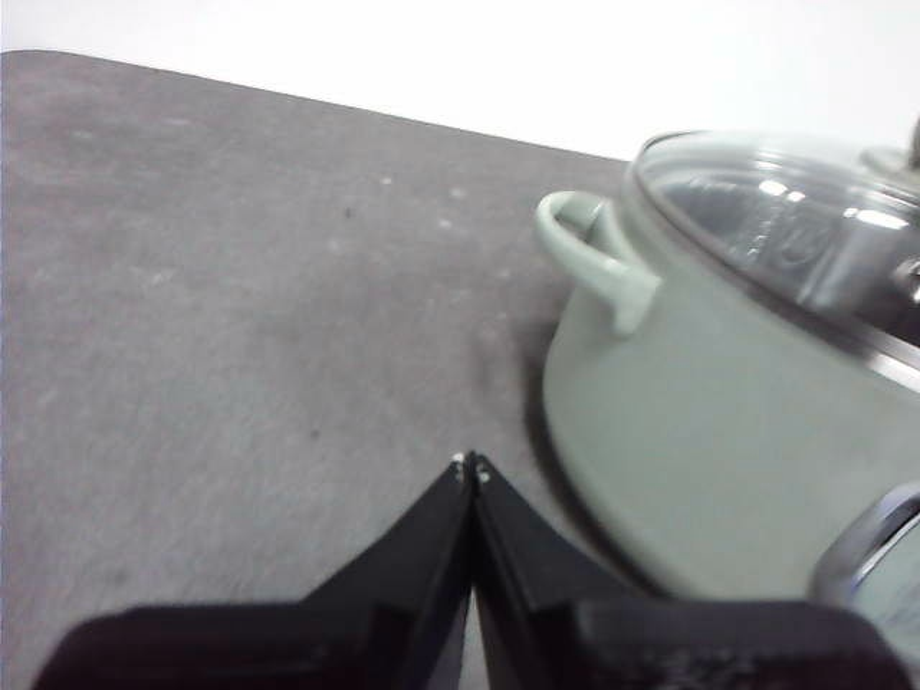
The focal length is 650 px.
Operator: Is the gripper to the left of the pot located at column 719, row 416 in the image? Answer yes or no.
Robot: Yes.
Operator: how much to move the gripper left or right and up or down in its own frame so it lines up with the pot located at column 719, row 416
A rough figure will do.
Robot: Right: 8 cm; down: 3 cm.
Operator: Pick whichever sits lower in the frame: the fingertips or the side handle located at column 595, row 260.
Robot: The fingertips.
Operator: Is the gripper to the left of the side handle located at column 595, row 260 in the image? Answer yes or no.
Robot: Yes.
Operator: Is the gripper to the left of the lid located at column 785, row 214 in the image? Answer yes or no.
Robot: Yes.
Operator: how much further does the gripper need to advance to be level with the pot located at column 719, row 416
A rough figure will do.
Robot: Around 8 cm.
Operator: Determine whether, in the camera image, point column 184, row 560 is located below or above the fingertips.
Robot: Below.
